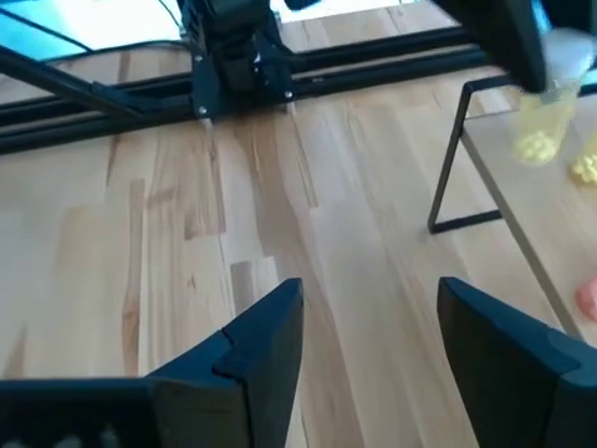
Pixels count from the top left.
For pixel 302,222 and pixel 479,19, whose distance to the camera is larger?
Pixel 302,222

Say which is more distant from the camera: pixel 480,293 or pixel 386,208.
Pixel 386,208

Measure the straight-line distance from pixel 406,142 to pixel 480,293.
About 0.40 m

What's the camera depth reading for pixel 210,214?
About 0.44 m

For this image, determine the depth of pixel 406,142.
About 0.47 m

